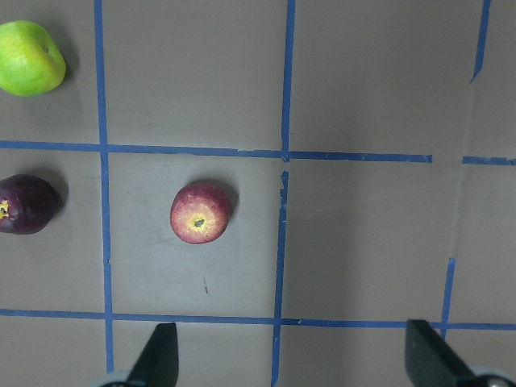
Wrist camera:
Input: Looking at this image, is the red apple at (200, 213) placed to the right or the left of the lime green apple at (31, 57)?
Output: right
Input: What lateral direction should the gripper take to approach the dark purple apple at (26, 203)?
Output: left
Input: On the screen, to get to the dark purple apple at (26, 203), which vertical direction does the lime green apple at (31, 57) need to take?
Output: down
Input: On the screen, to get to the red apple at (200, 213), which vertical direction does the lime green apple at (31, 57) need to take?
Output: down
